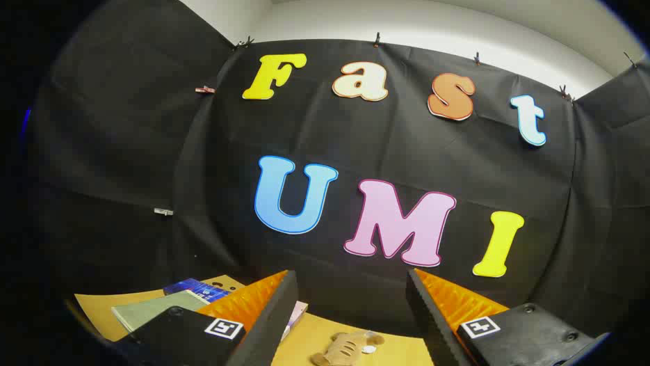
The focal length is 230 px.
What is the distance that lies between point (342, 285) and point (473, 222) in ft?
1.78

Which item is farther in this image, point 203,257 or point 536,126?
point 203,257

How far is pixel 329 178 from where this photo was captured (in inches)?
33.24

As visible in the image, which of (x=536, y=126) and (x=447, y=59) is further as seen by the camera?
(x=447, y=59)

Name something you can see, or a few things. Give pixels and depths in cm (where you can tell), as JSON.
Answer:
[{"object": "green book", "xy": [156, 310]}, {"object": "blue book", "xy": [195, 287], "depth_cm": 63.7}]

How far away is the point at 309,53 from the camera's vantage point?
3.343ft

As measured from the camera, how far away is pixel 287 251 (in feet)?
2.77

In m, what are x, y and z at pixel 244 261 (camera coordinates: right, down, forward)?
(-0.363, 0.391, 0.904)

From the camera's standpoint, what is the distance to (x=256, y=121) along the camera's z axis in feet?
3.29

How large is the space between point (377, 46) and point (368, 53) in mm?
72

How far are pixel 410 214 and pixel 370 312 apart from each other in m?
0.45

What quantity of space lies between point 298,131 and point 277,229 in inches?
18.18

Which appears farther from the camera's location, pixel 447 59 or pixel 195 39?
pixel 195 39

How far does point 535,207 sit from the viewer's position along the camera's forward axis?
0.59 meters

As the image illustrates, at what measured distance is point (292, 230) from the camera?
2.790ft

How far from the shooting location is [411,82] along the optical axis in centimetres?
83.0

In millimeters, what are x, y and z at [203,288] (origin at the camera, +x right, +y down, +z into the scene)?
(-447, 421, 643)

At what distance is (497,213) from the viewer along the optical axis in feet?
2.12
